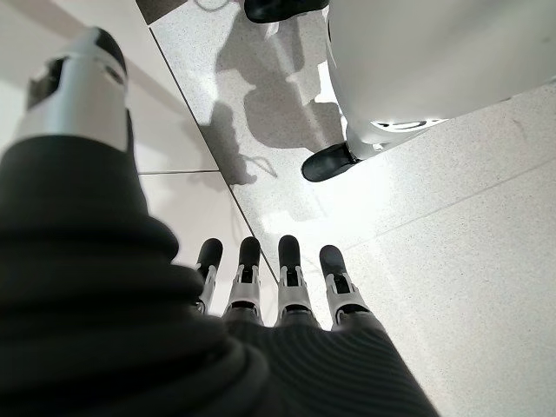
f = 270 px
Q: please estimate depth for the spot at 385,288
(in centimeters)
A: Roughly 63.7 centimeters.
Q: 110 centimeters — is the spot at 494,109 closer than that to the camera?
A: yes
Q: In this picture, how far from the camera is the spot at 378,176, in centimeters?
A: I'd estimate 63.1 centimeters.
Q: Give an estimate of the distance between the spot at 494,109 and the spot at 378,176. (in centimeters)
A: Estimated: 27.4 centimeters.
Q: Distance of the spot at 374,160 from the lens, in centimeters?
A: 63.0 centimeters, roughly.
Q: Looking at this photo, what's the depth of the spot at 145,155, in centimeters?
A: Close to 31.9 centimeters.
